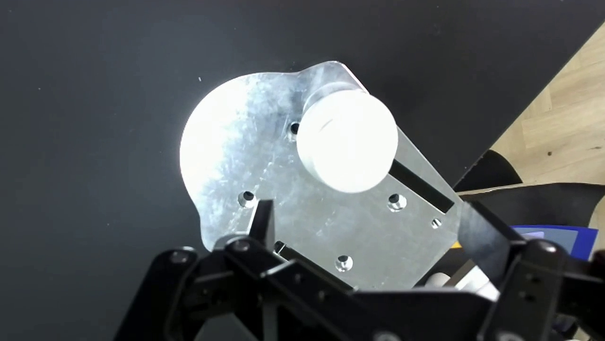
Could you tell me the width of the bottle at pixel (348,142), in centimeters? ~5.4 cm
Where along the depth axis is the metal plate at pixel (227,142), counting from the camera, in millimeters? ~269 mm
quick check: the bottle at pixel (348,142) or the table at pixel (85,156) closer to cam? the bottle
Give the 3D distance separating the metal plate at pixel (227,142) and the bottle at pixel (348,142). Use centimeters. ~13.1 cm
